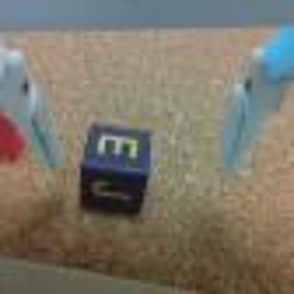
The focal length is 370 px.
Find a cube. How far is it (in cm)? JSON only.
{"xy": [117, 169], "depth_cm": 18.6}
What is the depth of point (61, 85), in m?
0.282
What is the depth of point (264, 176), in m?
0.243
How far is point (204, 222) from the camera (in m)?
0.211
